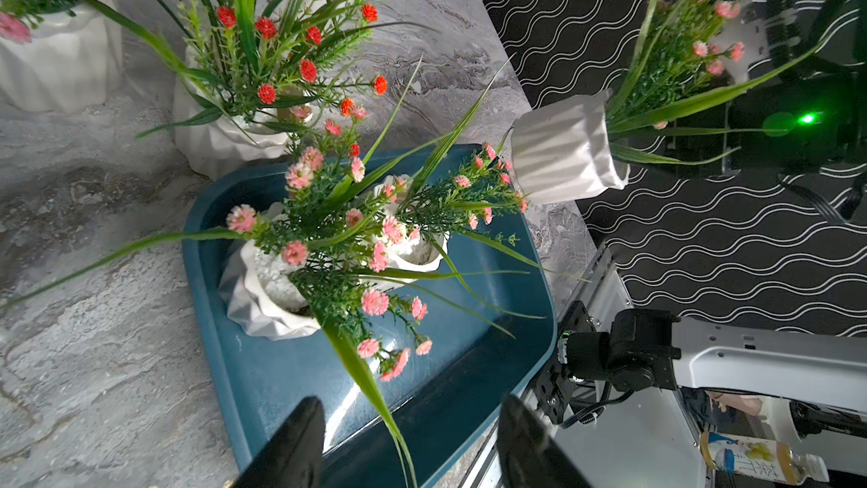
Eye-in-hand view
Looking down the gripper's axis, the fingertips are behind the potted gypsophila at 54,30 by 14 cm.
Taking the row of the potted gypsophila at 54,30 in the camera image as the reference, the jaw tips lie below it.
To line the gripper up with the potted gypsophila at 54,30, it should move 19 cm to the left and 10 cm up.
